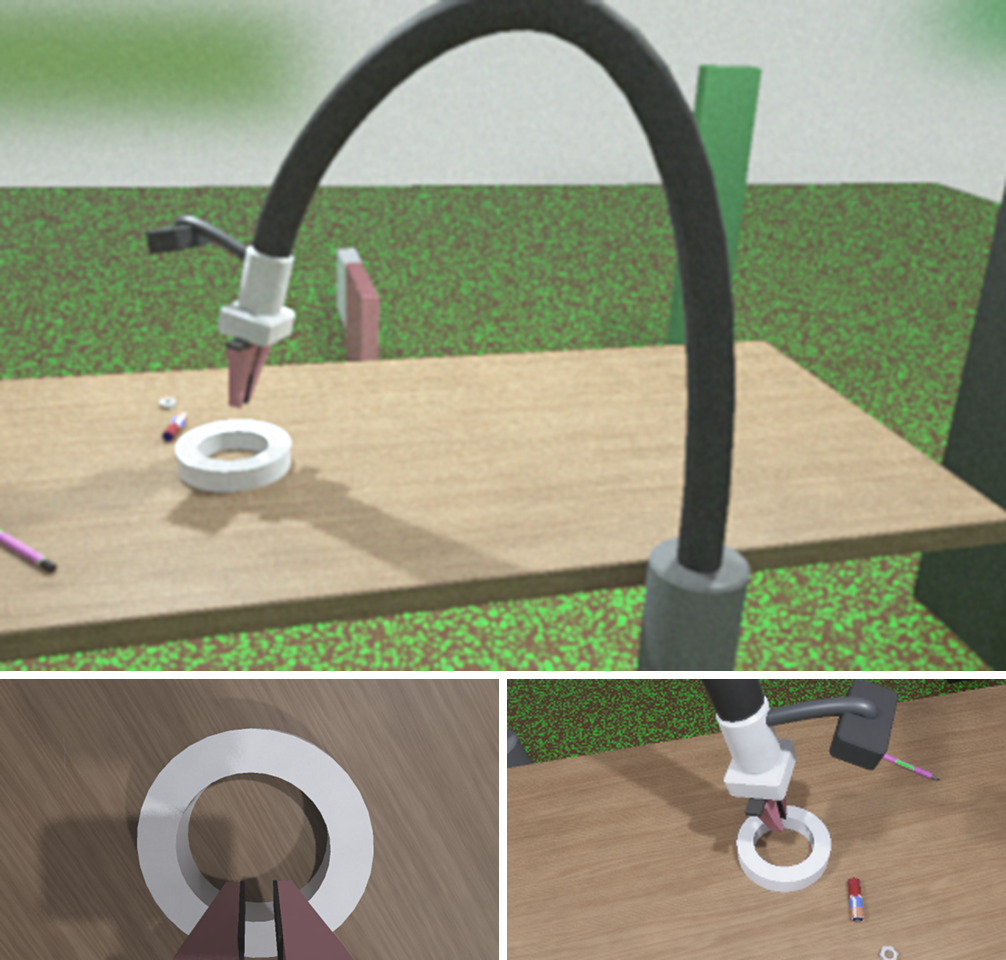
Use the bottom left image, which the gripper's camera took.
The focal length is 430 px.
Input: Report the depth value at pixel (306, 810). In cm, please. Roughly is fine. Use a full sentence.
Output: Measured from the camera, pixel (306, 810) is 23 cm away.
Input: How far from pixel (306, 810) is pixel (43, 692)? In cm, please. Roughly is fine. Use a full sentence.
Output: The vector from pixel (43, 692) to pixel (306, 810) has a length of 15 cm.
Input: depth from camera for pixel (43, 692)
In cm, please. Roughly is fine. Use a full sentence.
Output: Measured from the camera, pixel (43, 692) is 23 cm away.
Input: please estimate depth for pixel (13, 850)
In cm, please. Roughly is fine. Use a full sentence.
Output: From where the picture was taken, pixel (13, 850) is about 25 cm away.
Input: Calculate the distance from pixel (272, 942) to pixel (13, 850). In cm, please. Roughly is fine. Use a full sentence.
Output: In the real scene, pixel (272, 942) and pixel (13, 850) are separated by 16 cm, point to point.
